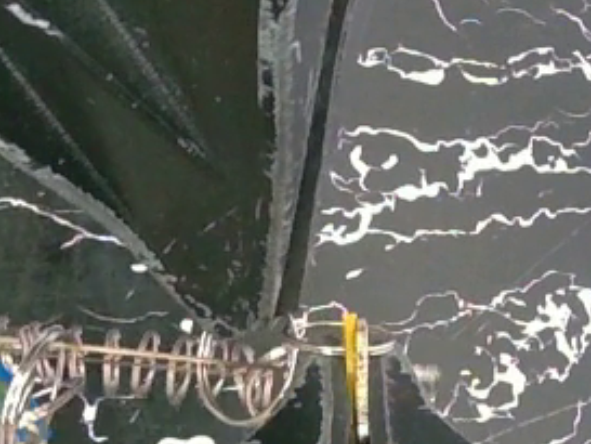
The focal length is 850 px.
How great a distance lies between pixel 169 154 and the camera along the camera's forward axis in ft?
0.411

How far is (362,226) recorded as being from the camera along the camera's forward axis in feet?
1.476

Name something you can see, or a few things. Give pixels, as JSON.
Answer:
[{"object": "yellow key", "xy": [353, 436]}, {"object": "keyring", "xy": [133, 360]}]

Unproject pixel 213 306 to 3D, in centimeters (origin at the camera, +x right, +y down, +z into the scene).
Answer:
(-1.3, 1.4, 14.1)

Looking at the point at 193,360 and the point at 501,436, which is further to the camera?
the point at 501,436

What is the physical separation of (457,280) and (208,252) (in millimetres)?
355

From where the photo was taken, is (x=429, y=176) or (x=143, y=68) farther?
(x=429, y=176)

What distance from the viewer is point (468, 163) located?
0.495m

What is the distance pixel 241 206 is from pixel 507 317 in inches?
15.14

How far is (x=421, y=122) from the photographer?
48.5 cm

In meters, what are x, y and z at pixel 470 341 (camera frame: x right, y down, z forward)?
(0.098, 0.066, 0.466)

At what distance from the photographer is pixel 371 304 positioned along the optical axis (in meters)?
0.442

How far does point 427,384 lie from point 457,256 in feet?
0.252

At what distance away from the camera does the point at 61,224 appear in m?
0.378

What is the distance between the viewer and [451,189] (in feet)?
1.590

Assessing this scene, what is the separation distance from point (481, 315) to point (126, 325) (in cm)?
20.2

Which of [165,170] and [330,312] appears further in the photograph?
[330,312]

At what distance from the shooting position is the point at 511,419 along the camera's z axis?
467 mm
